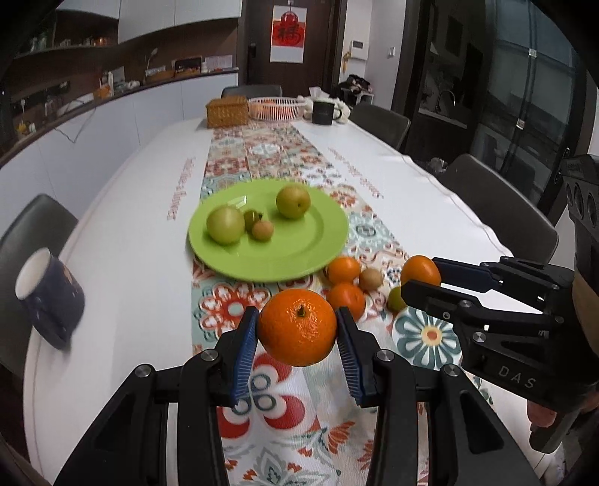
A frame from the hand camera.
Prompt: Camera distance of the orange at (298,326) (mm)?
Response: 94 mm

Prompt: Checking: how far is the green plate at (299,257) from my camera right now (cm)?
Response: 27.0 cm

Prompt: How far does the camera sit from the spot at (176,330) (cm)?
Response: 20.5 cm

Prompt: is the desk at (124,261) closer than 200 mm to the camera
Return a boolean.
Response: false

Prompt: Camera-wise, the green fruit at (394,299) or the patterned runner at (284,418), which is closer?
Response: the patterned runner

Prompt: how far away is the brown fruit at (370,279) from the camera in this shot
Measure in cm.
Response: 24.3 cm

